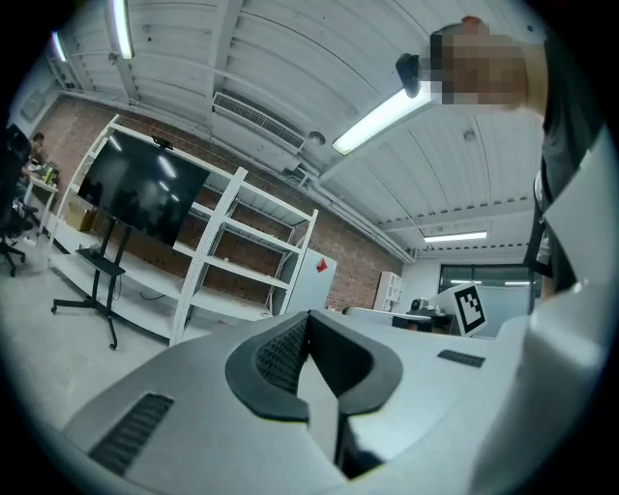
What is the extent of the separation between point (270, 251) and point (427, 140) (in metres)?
2.447

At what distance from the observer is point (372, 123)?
0.973 m

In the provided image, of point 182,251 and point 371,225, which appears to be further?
point 371,225

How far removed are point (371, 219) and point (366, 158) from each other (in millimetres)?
1682

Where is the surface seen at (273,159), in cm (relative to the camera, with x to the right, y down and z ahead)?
(-47.9, -117.9, 185.9)

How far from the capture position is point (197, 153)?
1.638 metres

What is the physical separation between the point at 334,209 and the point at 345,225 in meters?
0.518

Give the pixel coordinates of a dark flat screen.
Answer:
(146, 198)

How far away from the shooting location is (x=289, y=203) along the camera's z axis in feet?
7.569

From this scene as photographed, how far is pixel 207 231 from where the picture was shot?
3.853ft

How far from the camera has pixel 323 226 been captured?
101.66 inches

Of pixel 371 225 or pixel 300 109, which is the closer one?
pixel 300 109

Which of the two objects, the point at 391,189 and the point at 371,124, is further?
the point at 391,189

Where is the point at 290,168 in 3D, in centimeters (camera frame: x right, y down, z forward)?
(-23.9, -106.6, 195.7)

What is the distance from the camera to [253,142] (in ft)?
5.362

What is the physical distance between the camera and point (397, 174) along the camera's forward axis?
1.790m

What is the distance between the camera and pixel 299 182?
7.377 ft

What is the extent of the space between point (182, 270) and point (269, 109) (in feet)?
7.574
